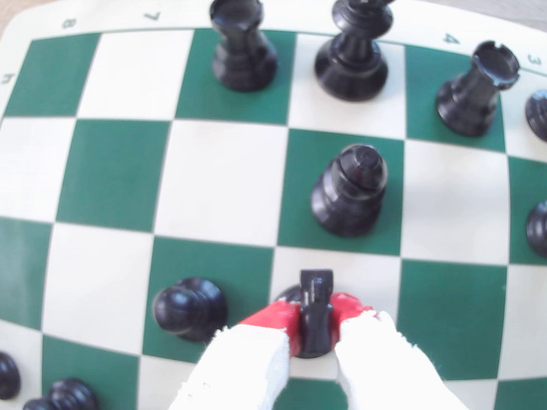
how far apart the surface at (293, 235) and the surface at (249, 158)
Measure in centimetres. 2.7
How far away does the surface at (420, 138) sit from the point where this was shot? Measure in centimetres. 14.3
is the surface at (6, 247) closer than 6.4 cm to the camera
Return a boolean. false
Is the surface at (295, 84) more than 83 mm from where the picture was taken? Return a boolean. true
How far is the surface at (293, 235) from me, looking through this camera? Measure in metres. 0.137
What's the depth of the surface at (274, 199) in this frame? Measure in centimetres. 14.0
